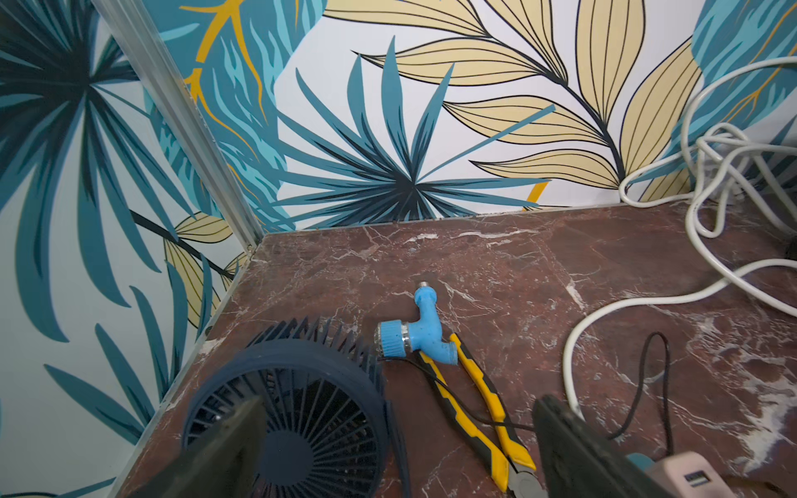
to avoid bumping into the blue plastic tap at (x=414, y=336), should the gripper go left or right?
left
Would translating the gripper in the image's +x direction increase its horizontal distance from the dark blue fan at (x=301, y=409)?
yes
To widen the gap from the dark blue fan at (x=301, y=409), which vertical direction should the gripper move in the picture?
up
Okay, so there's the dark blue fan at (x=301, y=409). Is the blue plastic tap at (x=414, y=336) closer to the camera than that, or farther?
farther
